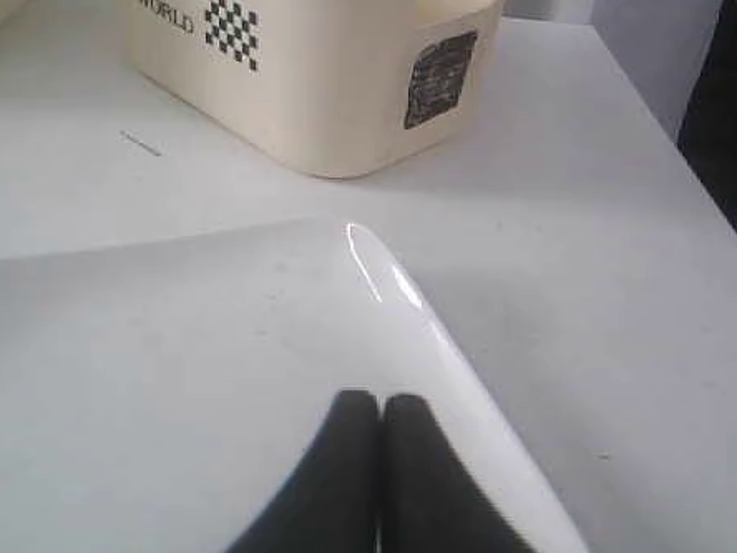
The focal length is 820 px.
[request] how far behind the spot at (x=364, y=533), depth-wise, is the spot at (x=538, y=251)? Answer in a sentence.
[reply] In this image, the spot at (x=538, y=251) is behind the spot at (x=364, y=533) by roughly 36.0 cm.
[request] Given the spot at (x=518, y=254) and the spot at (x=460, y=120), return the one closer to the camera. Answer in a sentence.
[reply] Out of the spot at (x=518, y=254) and the spot at (x=460, y=120), closest to the camera is the spot at (x=518, y=254).
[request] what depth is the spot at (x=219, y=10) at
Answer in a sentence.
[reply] The spot at (x=219, y=10) appears at a camera distance of 44.1 cm.
